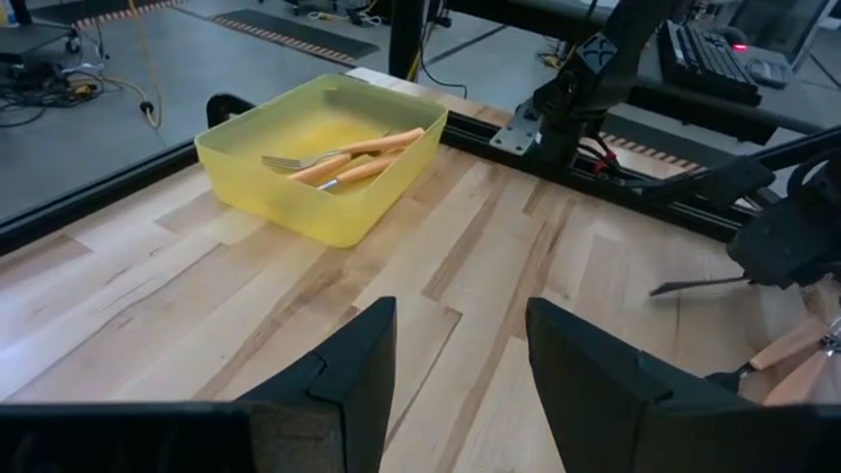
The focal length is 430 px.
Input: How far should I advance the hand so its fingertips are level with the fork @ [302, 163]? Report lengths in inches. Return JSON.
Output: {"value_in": 16.3}
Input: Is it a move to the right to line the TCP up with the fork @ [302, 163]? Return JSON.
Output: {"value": false}
